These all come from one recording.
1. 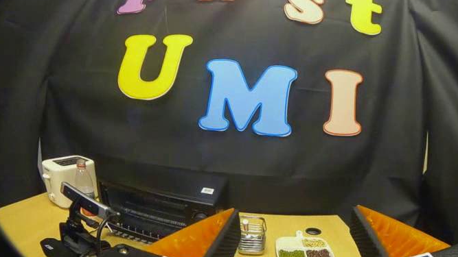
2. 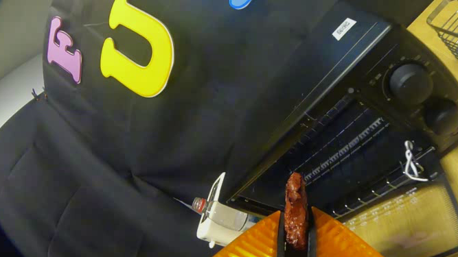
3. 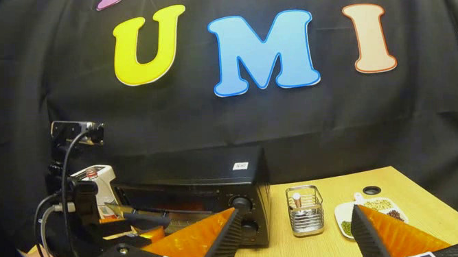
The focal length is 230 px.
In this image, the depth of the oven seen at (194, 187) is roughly 15.0 inches.
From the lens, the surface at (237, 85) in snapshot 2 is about 23.2 inches away.
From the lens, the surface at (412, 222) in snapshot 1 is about 23.9 inches away.
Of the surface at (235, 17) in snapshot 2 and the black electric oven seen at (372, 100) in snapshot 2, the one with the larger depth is the surface at (235, 17) in snapshot 2.
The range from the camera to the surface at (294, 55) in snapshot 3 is 25.2 inches.
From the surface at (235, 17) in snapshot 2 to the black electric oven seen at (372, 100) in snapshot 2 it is 16.8 inches.
